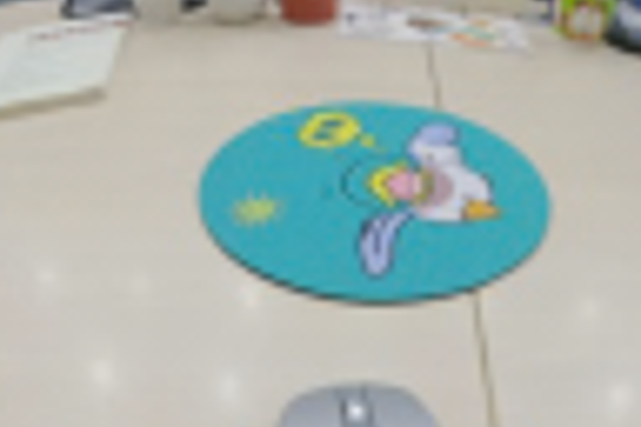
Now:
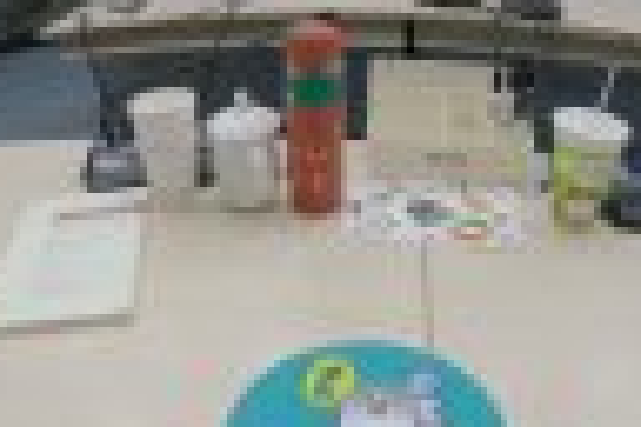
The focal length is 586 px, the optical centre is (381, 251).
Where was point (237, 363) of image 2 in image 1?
[222, 121]
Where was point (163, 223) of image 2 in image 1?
[145, 35]
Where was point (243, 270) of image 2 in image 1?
[231, 59]
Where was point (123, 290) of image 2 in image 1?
[98, 73]
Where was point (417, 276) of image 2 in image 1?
[421, 63]
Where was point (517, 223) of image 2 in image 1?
[521, 35]
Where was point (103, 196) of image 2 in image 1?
[82, 21]
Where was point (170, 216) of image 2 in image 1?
[152, 30]
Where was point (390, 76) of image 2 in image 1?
out of view
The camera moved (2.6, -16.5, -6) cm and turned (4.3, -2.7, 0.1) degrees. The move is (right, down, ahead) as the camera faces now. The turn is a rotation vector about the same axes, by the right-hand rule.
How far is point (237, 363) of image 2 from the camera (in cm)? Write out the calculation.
Match in image 1: (222, 121)
Lens distortion: too large to triangulate
Estimated depth ≈ 49.8 cm
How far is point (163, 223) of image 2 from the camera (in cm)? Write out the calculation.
Match in image 1: (145, 35)
Lens distortion: too large to triangulate
Estimated depth ≈ 67.7 cm
